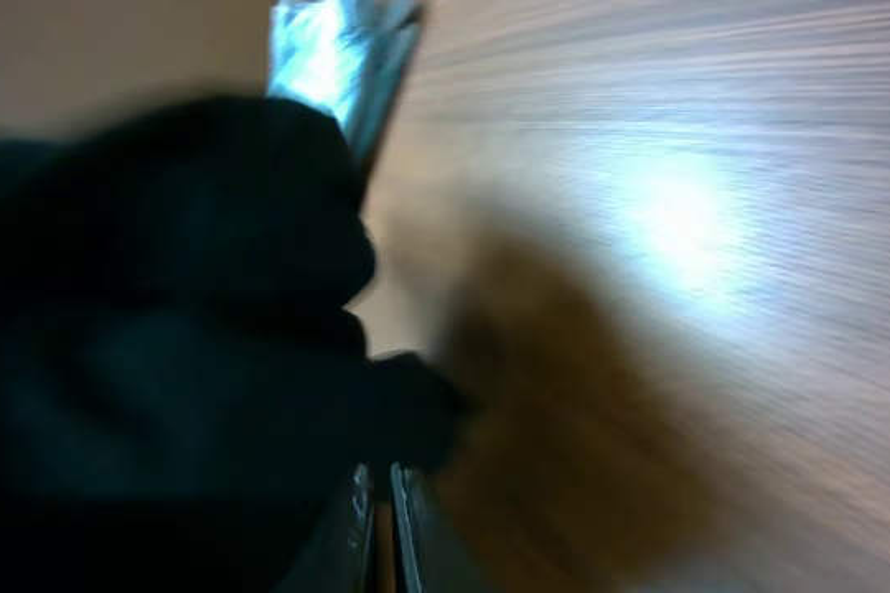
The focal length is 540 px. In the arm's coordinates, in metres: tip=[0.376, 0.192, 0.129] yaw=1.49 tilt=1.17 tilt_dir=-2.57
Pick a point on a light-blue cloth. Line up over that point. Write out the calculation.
Light-blue cloth: at (343, 48)
Where the gripper would land: (753, 504)
Error right in the picture ≈ -0.225 m
Error up in the picture ≈ 0.367 m
Picture right, in the arm's axes = (cos(yaw), sin(yaw)) = (cos(1.49), sin(1.49)) = (0.081, 0.997)
Picture up, in the arm's axes = (-sin(yaw), cos(yaw)) = (-0.997, 0.081)
Move = error right * picture right + error up * picture up = -0.225 * (0.081, 0.997) + 0.367 * (-0.997, 0.081) = (-0.384, -0.195) m
Target = tip + move = (0.376, 0.192) + (-0.384, -0.195) = (-0.008, -0.003) m
Distance to move = sqrt((-0.384)^2 + (-0.195)^2) = 0.431 m
Lined up to begin with (within 0.02 m)? 0.431 >= 0.02, so no
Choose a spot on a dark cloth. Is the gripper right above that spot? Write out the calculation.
Dark cloth: at (121, 330)
Where the gripper would land: (753, 504)
Error right in the picture ≈ -0.098 m
Error up in the picture ≈ 0.049 m
Picture right, in the arm's axes = (cos(yaw), sin(yaw)) = (cos(1.49), sin(1.49)) = (0.081, 0.997)
Picture up, in the arm's axes = (-sin(yaw), cos(yaw)) = (-0.997, 0.081)
Move = error right * picture right + error up * picture up = -0.098 * (0.081, 0.997) + 0.049 * (-0.997, 0.081) = (-0.057, -0.094) m
Target = tip + move = (0.376, 0.192) + (-0.057, -0.094) = (0.319, 0.098) m
Distance to move = sqrt((-0.057)^2 + (-0.094)^2) = 0.110 m
Lined up (within 0.02 m)? 0.110 >= 0.02, so no
